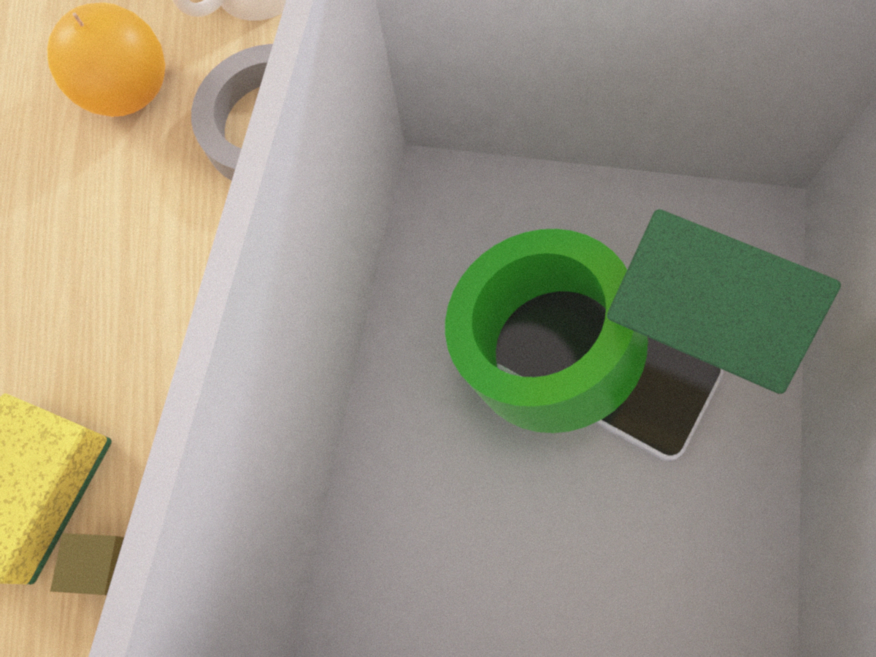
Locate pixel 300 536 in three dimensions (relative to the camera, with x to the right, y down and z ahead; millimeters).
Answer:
(-76, 114, 413)

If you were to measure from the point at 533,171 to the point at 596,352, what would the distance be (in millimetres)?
182

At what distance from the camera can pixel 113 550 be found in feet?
1.42

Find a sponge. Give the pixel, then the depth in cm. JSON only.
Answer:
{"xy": [723, 301], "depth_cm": 35.5}

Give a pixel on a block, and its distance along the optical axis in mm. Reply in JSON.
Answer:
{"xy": [86, 563], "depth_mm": 429}

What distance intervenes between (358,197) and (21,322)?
0.27 m

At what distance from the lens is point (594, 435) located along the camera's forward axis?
0.46m

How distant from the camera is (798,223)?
50.0 cm

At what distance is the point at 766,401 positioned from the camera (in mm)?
462

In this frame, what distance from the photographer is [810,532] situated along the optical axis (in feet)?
1.38

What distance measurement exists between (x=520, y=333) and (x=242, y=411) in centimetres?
22.2

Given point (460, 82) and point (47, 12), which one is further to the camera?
point (47, 12)

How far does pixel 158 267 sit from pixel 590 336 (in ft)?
0.99

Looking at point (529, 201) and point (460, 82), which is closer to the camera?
point (460, 82)

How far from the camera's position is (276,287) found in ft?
1.05

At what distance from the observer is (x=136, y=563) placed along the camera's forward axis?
242 millimetres

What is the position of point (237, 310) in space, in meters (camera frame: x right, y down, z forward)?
(-0.075, -0.007, 0.283)

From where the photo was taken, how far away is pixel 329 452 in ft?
1.48

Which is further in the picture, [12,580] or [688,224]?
[12,580]
